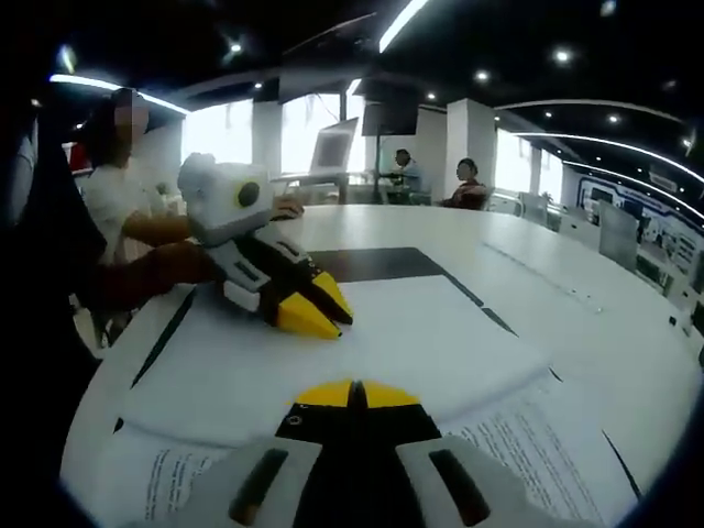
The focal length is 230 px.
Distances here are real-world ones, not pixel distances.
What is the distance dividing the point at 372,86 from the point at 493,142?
258.0 centimetres

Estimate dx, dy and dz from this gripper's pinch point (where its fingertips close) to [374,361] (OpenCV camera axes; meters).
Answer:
(0.001, 0.006, 0.022)

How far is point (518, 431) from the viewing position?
0.275 feet

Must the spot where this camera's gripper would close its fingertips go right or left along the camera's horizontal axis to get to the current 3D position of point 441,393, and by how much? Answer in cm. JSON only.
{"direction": "right", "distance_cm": 4.2}

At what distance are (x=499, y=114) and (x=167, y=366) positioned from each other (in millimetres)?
5764

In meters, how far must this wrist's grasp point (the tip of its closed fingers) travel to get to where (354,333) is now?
0.052

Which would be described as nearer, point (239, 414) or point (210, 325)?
point (239, 414)

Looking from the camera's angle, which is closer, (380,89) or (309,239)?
(309,239)

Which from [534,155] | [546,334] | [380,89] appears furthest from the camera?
[534,155]

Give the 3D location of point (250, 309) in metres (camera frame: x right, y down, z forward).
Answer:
(-0.085, 0.030, 0.170)

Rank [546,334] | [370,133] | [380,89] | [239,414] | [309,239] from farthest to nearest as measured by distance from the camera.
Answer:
[380,89] → [370,133] → [309,239] → [546,334] → [239,414]

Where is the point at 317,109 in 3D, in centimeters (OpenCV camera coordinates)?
(-75.1, -315.6, 362.6)

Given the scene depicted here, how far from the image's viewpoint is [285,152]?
3.901 metres

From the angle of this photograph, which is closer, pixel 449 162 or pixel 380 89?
pixel 380 89

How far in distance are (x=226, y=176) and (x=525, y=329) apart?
29.8 cm

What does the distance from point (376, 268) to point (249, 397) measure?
219 mm

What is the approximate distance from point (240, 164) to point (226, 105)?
4.977 m

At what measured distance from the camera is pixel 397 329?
0.183m

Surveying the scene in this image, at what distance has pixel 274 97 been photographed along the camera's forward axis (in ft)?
10.684

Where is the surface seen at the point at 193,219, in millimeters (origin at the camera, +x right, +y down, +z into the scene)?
(-142, -46, 160)

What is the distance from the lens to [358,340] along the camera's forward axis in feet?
0.561

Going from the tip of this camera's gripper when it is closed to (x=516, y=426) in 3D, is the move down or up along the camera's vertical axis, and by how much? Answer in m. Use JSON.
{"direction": "down", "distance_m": 0.036}

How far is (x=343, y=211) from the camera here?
679mm

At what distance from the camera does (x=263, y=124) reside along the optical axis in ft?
11.628

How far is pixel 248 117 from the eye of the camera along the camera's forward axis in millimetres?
3356

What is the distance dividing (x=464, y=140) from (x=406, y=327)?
14.847 feet

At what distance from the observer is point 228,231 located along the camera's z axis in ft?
0.566
